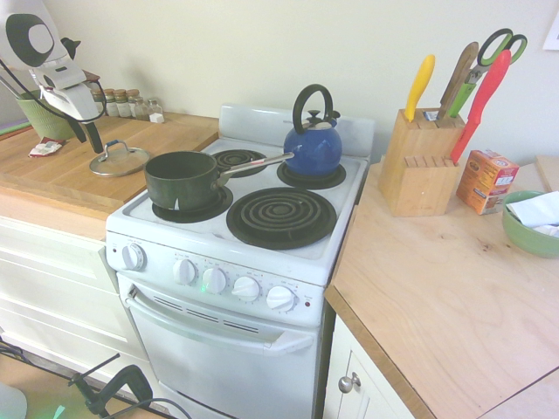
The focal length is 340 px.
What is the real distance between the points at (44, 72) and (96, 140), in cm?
17.5
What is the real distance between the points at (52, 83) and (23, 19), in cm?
12.0
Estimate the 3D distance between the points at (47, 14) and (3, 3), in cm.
8.4
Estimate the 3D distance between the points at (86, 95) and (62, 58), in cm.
8.8
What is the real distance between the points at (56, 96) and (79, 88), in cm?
10.7
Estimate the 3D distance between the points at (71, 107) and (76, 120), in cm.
12.4
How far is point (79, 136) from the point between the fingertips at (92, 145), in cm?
4.4
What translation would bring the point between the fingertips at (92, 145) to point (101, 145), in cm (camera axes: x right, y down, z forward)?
4.1, 0.6, -3.1
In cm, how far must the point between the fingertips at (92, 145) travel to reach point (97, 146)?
5.2
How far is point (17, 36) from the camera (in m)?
0.587
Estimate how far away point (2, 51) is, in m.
0.592
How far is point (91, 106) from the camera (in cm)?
74.0
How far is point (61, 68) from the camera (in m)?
0.707
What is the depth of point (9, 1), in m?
0.608
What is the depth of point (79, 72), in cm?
71.2
